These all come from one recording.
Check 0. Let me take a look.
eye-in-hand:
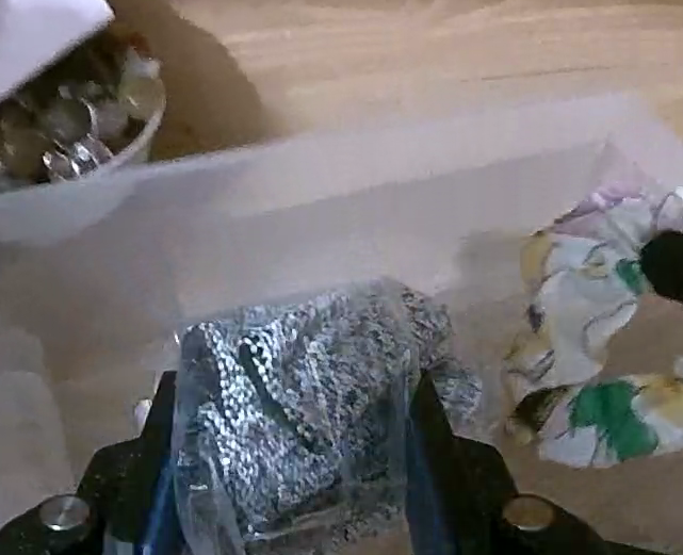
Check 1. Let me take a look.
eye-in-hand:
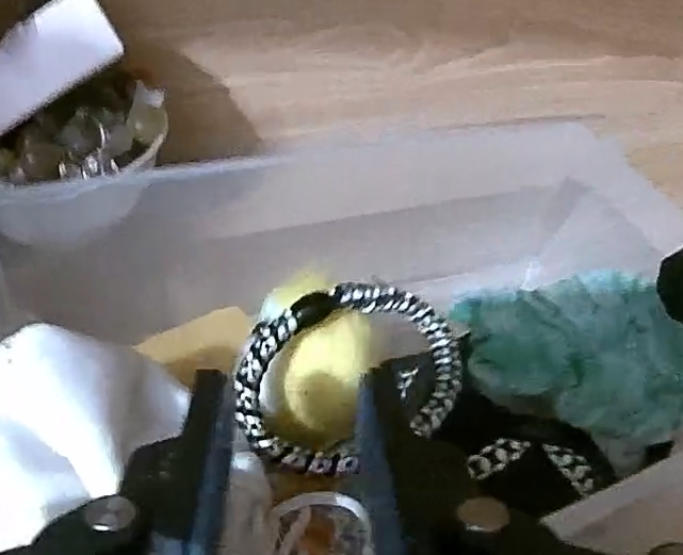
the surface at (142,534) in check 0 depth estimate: 7.6 centimeters
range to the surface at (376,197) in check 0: 22.1 centimeters
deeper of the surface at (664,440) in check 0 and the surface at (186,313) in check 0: The surface at (186,313) in check 0
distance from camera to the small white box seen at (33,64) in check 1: 23.0 centimeters
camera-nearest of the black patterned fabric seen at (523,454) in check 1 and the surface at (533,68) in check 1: The black patterned fabric seen at (523,454) in check 1
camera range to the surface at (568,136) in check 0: 24.3 centimeters
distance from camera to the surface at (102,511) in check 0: 8.0 centimeters
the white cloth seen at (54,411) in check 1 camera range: 11.9 centimeters
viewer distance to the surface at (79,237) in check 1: 21.6 centimeters
